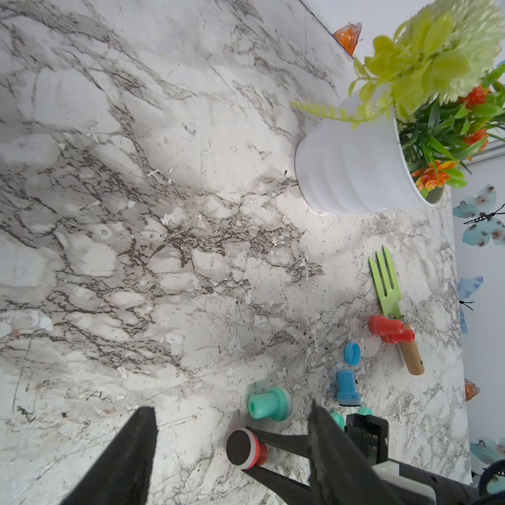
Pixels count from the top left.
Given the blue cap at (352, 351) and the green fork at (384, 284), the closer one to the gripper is the blue cap.
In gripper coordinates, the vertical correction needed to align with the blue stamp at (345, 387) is 0.187 m down.
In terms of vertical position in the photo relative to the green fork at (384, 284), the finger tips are further down.
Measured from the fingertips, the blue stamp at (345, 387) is 0.286 m away.
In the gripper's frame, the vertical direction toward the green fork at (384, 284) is down.
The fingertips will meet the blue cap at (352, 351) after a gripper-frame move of 0.160 m right, 0.178 m down and 0.212 m forward.
